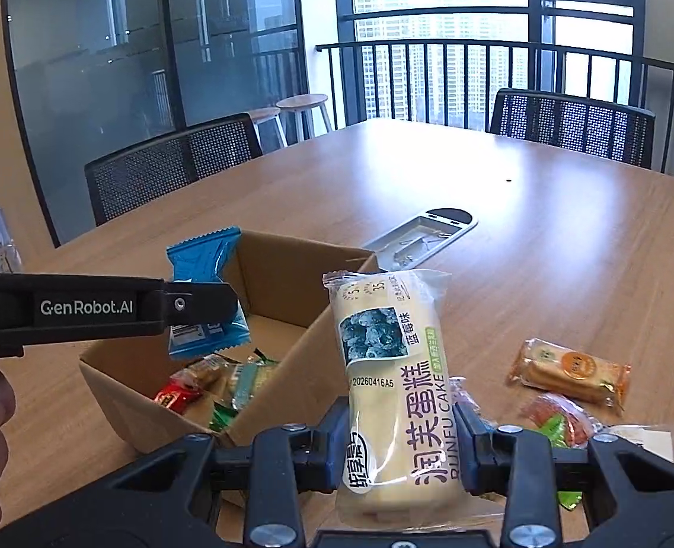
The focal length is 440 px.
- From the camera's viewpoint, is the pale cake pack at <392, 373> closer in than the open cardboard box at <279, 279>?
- Yep.
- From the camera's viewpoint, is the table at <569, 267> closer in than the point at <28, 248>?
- Yep.
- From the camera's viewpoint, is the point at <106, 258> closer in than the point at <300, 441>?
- Nope.
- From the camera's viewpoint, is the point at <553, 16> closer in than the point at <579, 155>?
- Nope.
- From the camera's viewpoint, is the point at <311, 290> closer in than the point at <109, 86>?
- Yep.
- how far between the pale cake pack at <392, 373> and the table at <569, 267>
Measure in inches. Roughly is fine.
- 17 inches.
